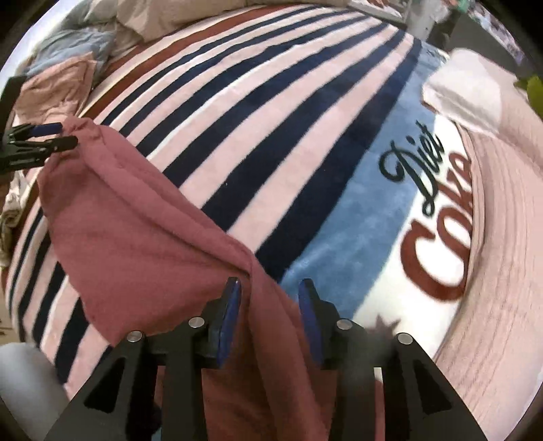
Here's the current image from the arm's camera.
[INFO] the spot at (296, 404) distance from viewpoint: 11.8 centimetres
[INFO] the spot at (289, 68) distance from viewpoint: 23.9 centimetres
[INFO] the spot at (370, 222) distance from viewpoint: 16.8 centimetres
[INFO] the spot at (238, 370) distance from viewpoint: 13.8 centimetres
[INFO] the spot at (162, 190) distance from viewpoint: 17.3 centimetres
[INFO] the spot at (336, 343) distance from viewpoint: 6.9 centimetres
